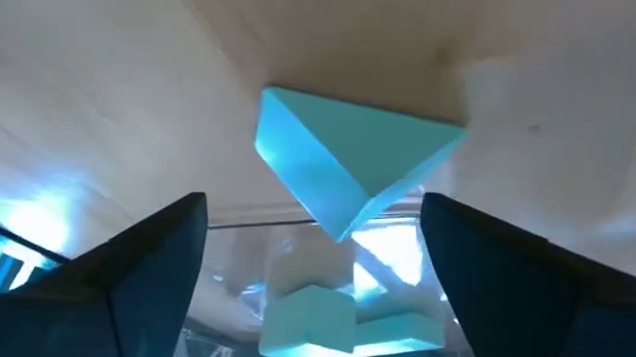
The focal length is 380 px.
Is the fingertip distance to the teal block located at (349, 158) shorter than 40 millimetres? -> yes
